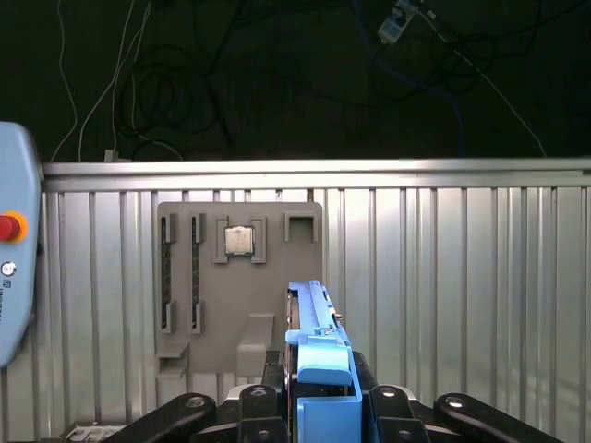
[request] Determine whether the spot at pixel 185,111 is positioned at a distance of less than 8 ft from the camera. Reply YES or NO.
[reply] YES
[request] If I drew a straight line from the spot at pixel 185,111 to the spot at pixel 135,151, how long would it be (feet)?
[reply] 0.8
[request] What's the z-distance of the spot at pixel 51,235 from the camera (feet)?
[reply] 1.5
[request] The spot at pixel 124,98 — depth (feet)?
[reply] 4.2
